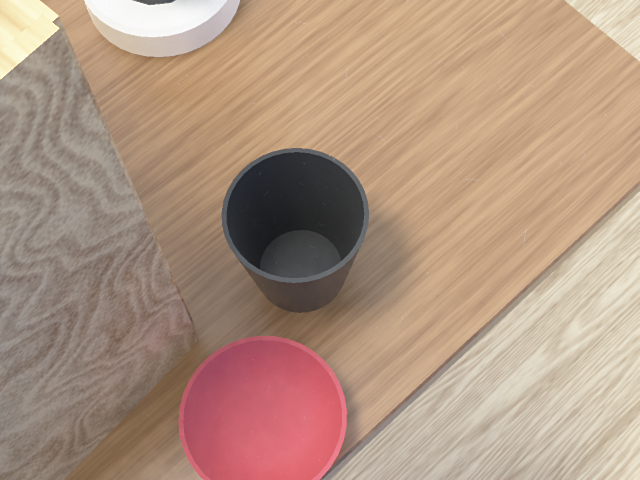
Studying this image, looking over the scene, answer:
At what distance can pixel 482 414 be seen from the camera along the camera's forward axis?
5.300ft

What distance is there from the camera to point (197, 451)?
63.7 centimetres

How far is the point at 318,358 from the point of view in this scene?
0.651 m

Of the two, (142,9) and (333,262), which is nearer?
(333,262)

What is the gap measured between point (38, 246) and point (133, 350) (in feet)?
0.595

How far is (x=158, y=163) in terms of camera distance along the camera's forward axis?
2.424 feet

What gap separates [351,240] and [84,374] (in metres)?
0.197

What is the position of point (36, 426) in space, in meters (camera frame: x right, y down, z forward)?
(-0.158, 0.104, 0.557)

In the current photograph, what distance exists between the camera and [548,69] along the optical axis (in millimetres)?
764

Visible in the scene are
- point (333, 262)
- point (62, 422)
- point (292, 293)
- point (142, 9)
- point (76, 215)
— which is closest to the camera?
point (76, 215)

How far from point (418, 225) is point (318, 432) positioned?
167 mm

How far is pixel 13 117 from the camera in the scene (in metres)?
0.357

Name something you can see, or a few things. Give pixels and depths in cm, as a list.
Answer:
- bowl (262,413): 66.1 cm

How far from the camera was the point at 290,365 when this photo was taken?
2.181ft

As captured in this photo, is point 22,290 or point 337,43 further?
point 337,43

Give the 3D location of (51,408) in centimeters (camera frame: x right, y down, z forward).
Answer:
(-15.0, 9.4, 55.7)

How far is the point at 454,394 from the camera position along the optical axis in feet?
5.344

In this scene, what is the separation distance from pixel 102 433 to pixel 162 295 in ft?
0.424
